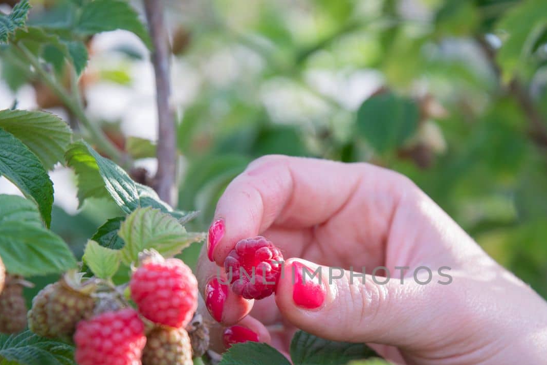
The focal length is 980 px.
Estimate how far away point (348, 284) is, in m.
0.311
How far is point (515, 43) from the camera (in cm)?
44.2
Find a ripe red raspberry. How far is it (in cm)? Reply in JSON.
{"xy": [111, 352], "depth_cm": 23.6}
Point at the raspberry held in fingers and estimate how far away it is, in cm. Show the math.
Location: (254, 267)
Edges: (248, 299), (260, 235)
Span in the image = sqrt((260 - 248)^2 + (299 - 235)^2) = 65 px
Real span ≈ 2.0 cm
Distance from the camera = focal length * real span / span in the image = 980 * 2.0 / 65 = 30.2 cm
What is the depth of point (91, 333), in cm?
23.8
